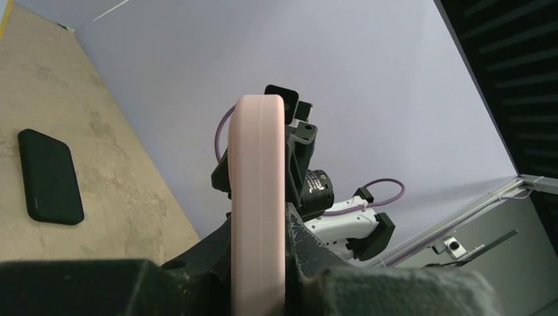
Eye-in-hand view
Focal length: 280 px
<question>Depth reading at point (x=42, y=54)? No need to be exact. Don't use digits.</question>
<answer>Fifty-six centimetres.</answer>
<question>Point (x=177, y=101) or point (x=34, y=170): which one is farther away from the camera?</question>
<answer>Point (x=177, y=101).</answer>
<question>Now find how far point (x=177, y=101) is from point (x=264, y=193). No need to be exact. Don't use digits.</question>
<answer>Eighty centimetres.</answer>
